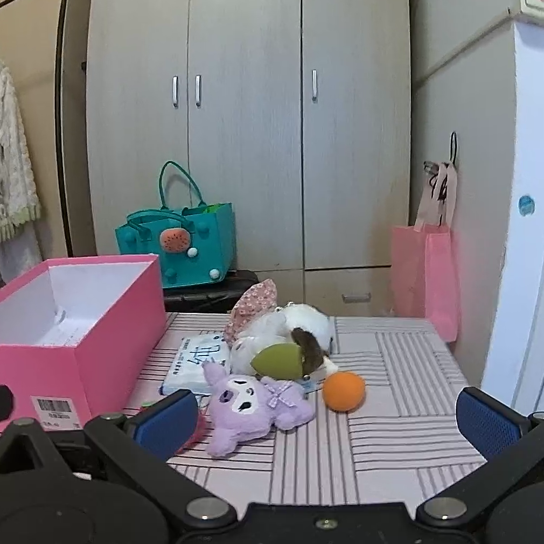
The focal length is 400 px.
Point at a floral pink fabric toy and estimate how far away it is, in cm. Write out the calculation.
Position in the image: (251, 305)
Edge pixels: (224, 329), (275, 287)
Size in pixels = sqrt((275 - 224)^2 + (329 - 287)^2) = 66 px
Real size: about 8.4 cm
Distance = focal length * real size / size in pixels = 400 * 8.4 / 66 = 50.9 cm
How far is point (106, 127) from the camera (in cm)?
106.2
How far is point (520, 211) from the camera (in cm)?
64.8
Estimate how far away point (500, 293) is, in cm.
70.6
